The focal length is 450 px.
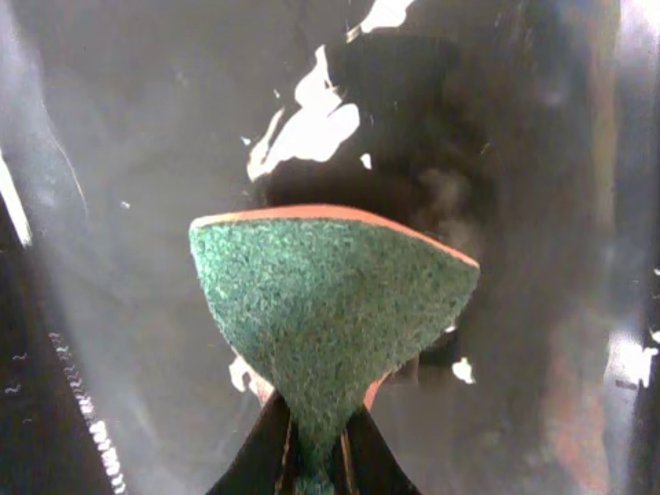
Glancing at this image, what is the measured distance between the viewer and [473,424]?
0.447ft

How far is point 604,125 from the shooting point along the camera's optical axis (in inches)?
4.07

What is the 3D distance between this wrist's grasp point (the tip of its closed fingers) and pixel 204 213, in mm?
60

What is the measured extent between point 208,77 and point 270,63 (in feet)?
0.053

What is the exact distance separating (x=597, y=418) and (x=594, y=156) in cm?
7.6

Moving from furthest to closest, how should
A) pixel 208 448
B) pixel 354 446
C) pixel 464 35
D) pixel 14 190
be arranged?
pixel 208 448 → pixel 14 190 → pixel 464 35 → pixel 354 446

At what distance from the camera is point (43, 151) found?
121 mm

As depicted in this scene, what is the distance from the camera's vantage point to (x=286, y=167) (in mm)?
115

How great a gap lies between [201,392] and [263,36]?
10.9 cm

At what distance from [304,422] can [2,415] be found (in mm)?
98

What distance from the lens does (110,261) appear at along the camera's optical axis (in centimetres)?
13.1

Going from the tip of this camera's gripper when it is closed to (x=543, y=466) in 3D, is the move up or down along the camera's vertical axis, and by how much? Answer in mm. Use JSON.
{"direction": "down", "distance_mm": 33}

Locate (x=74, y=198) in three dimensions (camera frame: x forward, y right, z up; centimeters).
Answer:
(12.5, -7.3, 1.4)

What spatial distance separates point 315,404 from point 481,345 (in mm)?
64

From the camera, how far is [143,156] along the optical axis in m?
0.118

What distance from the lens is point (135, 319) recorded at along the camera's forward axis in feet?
0.451

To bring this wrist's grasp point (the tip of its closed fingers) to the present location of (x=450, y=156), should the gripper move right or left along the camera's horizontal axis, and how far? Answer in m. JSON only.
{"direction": "right", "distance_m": 0.033}

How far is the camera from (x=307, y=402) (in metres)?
0.081

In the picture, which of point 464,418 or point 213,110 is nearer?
point 213,110

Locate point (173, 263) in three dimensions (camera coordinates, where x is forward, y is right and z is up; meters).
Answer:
(0.129, -0.046, -0.005)

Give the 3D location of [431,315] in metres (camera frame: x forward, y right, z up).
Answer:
(0.088, 0.020, -0.013)

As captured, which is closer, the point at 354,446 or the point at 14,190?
the point at 354,446

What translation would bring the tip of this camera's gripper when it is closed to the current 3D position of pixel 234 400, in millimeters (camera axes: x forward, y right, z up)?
(49, -27, -16)

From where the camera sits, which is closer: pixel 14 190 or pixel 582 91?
pixel 582 91

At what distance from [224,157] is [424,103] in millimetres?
52

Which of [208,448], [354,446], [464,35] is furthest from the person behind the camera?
[208,448]

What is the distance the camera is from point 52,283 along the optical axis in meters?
0.136
